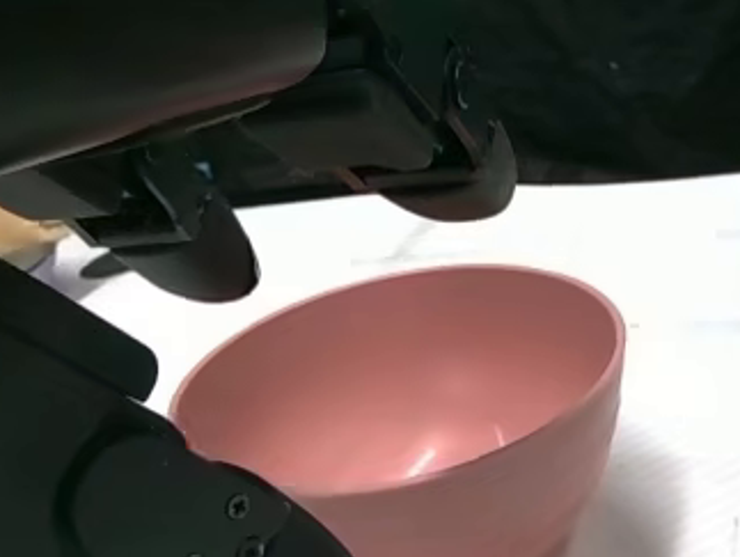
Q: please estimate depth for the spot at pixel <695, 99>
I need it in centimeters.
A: 79.8 centimeters
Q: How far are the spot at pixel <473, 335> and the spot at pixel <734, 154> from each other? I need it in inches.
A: 23.7 inches
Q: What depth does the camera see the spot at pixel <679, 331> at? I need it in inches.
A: 12.9 inches
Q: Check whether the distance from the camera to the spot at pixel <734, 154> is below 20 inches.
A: no
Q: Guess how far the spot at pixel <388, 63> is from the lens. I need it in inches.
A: 4.5 inches
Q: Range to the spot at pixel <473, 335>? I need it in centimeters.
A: 28.9 centimeters
